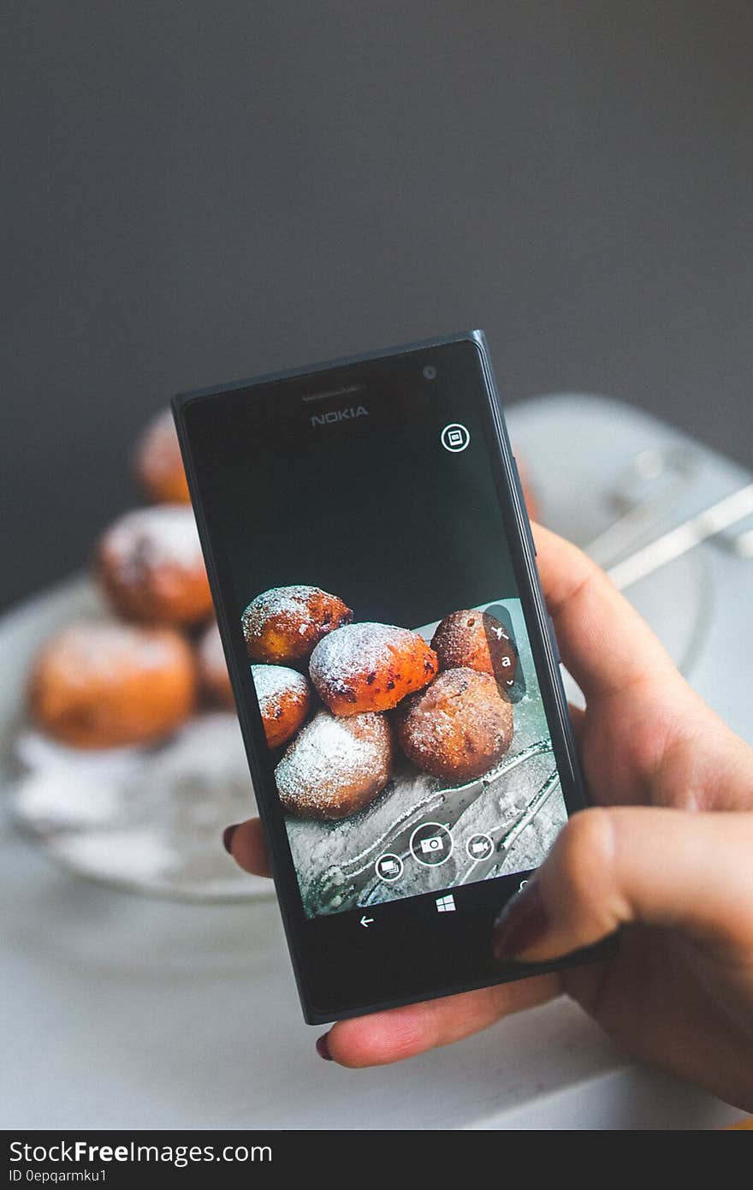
Operator: Tell me how far into the scene the black nokia smartphone at pixel (382, 659) sits, measured from the camera.
Robot: 0.387 m
Operator: In this image, is the black nokia smartphone at pixel (382, 659) narrower than 0.1 m?
Robot: yes
Operator: The black nokia smartphone at pixel (382, 659) length?
Robot: 0.148 m
